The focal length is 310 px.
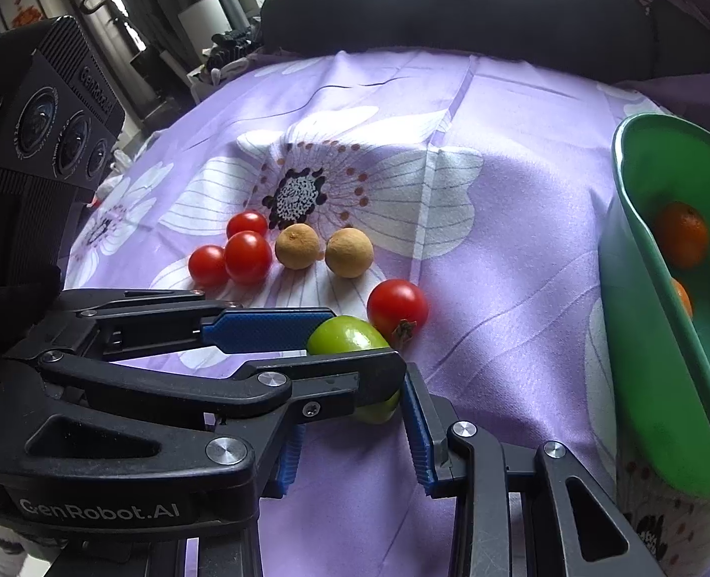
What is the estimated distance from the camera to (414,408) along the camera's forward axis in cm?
8.6

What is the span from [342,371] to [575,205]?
0.13m

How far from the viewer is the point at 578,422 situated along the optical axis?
7.4 centimetres

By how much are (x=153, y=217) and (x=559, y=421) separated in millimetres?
304

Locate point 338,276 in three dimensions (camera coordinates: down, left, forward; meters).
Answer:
(-0.006, 0.009, 0.164)

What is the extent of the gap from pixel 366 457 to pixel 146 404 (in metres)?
0.09

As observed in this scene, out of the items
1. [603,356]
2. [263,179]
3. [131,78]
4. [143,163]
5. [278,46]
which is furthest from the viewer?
[131,78]

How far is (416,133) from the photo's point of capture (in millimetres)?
184

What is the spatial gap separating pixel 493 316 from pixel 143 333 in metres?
0.14

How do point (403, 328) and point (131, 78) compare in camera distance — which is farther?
point (131, 78)

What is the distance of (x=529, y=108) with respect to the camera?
22.2 cm

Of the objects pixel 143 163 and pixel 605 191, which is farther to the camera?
pixel 143 163

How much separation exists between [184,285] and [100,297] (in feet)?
0.29

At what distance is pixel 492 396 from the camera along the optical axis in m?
0.10

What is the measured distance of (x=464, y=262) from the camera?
0.461 feet

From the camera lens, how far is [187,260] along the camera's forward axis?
0.20 meters

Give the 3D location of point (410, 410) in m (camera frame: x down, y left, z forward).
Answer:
(0.038, -0.017, 0.089)

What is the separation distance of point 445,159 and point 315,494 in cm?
18.0

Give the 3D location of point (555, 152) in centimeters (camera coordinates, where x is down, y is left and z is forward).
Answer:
(-10.5, -15.3, 18.3)

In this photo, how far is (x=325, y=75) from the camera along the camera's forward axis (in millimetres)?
328

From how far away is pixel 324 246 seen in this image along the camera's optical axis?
0.18 m

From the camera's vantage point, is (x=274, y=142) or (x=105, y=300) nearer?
(x=105, y=300)

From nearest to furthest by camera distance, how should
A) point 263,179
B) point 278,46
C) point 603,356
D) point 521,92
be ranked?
point 603,356, point 263,179, point 521,92, point 278,46
